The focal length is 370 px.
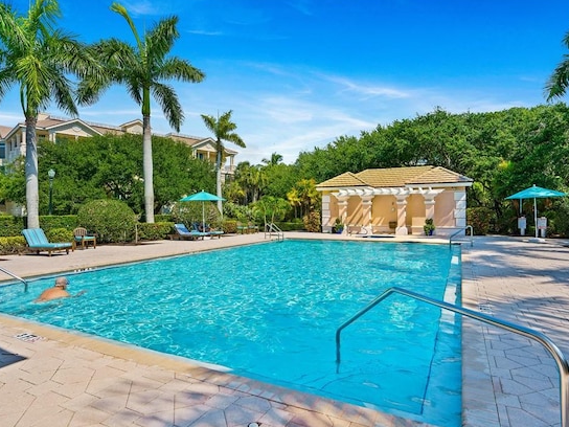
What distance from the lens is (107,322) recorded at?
7.24 meters

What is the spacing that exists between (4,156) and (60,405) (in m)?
50.7

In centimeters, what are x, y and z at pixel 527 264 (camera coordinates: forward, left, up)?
(1150, -763, -159)

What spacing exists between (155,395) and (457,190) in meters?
23.5

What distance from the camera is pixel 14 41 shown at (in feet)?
48.7

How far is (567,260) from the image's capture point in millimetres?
12204

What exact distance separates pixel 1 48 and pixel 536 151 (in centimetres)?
2657

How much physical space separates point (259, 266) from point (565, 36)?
13.9 metres

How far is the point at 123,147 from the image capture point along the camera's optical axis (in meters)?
26.7

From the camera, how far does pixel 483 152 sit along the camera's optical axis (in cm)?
2559

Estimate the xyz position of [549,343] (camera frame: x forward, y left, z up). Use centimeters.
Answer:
(241, -175, -86)

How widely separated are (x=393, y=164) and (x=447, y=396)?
28.6m

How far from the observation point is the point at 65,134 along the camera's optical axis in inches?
1481

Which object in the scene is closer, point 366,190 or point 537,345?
point 537,345

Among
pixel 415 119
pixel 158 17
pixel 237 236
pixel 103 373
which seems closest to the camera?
pixel 103 373

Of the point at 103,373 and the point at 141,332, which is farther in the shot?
the point at 141,332

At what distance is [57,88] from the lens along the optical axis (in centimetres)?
1698

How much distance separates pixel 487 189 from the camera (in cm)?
2542

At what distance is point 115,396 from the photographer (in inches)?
137

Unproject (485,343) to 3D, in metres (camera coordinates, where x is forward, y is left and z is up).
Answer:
(4.74, -2.60, -1.68)

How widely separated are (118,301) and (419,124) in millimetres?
26722

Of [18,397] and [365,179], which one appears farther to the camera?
[365,179]

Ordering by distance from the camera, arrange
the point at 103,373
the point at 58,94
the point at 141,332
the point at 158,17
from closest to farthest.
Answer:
the point at 103,373 → the point at 141,332 → the point at 58,94 → the point at 158,17
